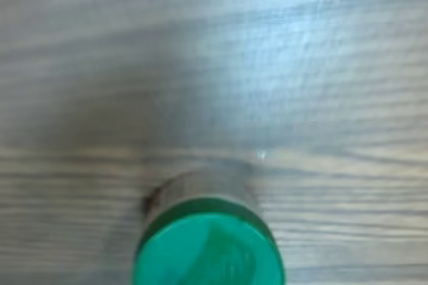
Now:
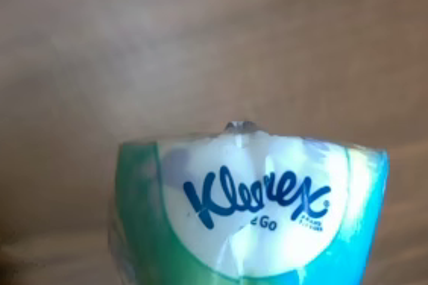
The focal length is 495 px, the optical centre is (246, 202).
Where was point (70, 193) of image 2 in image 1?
[321, 116]
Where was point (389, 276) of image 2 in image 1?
out of view
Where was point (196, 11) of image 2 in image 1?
out of view
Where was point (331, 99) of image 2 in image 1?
out of view
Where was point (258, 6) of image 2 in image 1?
out of view
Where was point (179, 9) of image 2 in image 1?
out of view
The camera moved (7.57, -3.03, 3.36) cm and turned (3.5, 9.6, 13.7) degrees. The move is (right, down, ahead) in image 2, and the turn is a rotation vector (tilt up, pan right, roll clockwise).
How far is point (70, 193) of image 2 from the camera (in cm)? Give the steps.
Same point in image 1: (321, 116)
Lens distortion: small
Without the rotation = (321, 116) rotated by (-3.5, -9.6, -13.7) degrees = (219, 142)
Shift in x = 219 - 70 = 149 px
Pixels from centre = 219 - 246 = -27 px
Depth = (focal length * move right - pixels from centre * move ahead) / shift = (495 * 7.57 - (-27) * 3.36) / 149 = (3747.15 - (-90.72)) / 149 = 3837.87 / 149 = 25.8 cm
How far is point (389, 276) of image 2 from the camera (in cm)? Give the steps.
Same point in image 1: out of view, so can't triangulate
Depth by eye ~ 32.3 cm
